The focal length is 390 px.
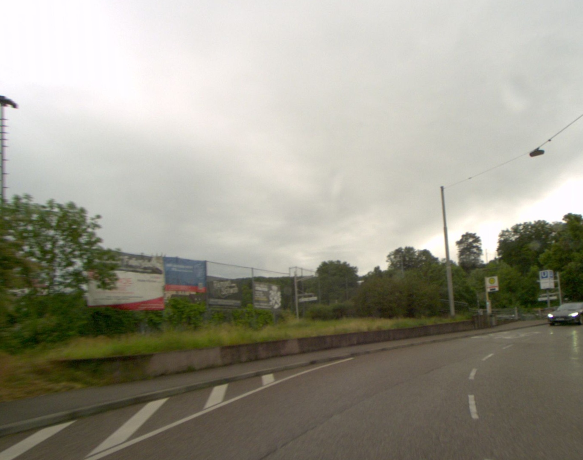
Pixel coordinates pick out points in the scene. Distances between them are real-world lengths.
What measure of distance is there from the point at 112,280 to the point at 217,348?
910 centimetres

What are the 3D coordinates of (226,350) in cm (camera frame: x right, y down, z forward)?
(-176, 337, 1075)

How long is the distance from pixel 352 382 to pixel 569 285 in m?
37.5

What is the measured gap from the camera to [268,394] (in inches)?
289

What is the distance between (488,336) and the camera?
1857 centimetres

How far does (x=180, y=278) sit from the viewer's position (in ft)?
77.8

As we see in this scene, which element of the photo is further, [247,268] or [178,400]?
[247,268]

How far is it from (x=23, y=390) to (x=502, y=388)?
935 centimetres

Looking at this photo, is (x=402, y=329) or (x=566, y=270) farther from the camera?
(x=566, y=270)

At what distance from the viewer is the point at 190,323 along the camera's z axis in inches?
922

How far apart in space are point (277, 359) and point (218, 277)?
14.6 m

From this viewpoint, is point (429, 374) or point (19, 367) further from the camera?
point (19, 367)

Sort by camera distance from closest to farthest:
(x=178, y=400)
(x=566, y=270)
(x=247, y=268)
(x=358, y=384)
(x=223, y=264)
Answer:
(x=178, y=400) < (x=358, y=384) < (x=223, y=264) < (x=247, y=268) < (x=566, y=270)

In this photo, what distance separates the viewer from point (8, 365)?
877cm

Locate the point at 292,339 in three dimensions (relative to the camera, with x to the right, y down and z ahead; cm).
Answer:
(8, 393, 1376)

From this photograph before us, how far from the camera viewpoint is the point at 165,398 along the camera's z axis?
23.1 feet

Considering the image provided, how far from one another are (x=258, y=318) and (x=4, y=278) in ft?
69.8

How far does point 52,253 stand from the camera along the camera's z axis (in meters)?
16.1

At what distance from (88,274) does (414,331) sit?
14.9 m

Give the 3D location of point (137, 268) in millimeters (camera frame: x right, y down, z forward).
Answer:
(-7772, 2185, 21803)

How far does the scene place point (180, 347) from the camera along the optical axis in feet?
33.5

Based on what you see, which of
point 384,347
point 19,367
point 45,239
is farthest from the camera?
point 45,239

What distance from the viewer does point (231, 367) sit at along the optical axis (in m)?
10.7
